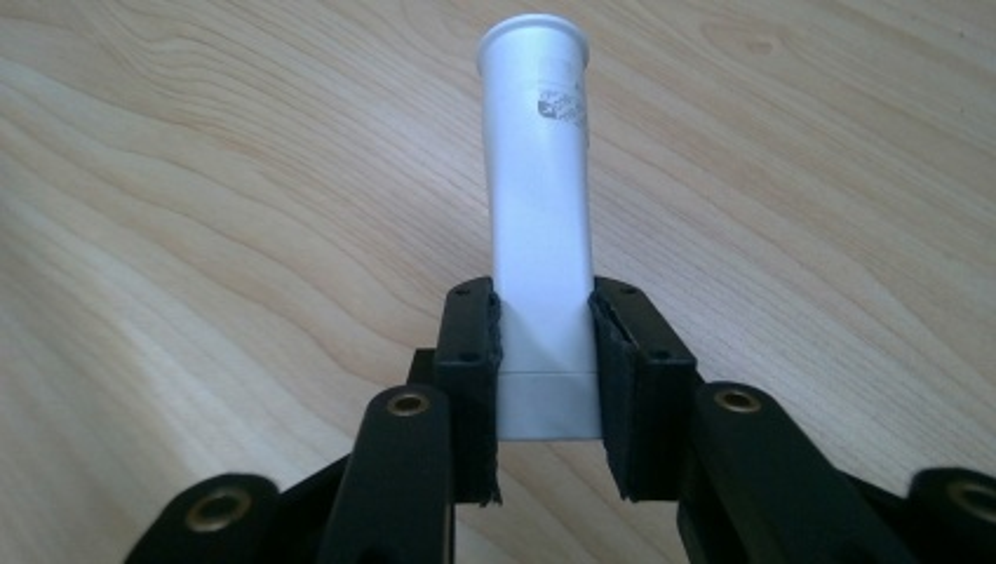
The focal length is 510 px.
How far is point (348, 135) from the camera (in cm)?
18.7
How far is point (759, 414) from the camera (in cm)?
6.7
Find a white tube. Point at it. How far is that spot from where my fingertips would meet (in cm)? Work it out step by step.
Where the fingertips would meet: pixel (537, 321), depth ≈ 11.2 cm
White tube: pixel (534, 48), depth ≈ 9.8 cm
Ahead = object depth − fingertip depth = 9.8 − 11.2 = -1.4 cm
Right of the fingertips ≈ -0.2 cm
Down from the fingertips ≈ -5.4 cm
Distance = √(ahead² + right² + down²) = √((-1.4)² + (-0.2)² + (-5.4)²) = 5.6 cm
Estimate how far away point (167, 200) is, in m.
0.179
